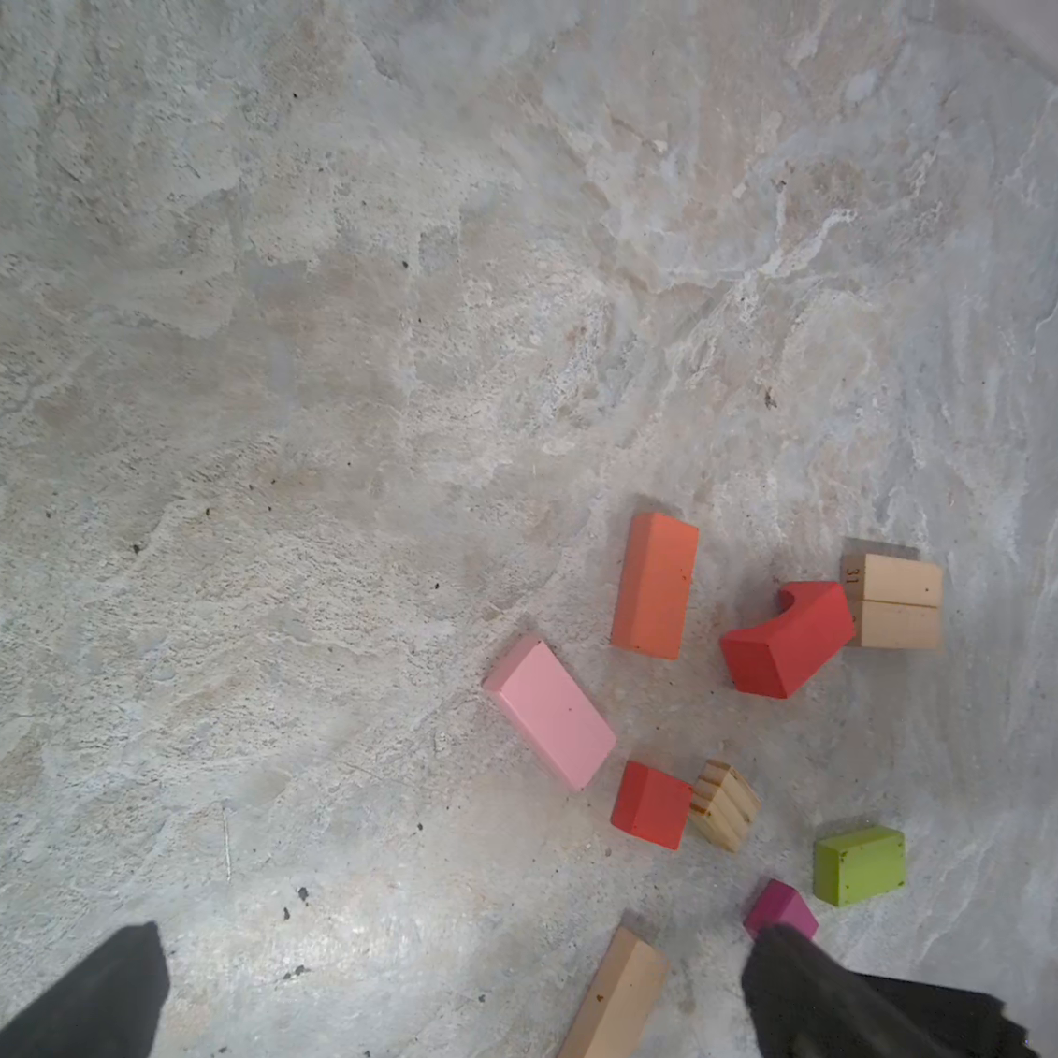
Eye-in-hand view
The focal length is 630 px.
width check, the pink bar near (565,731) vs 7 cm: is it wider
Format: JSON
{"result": false}
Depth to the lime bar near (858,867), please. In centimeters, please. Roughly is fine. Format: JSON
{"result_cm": 35}
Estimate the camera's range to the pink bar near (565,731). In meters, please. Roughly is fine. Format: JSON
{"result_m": 0.27}
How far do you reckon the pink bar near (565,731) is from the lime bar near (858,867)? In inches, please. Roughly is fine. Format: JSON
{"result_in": 9}
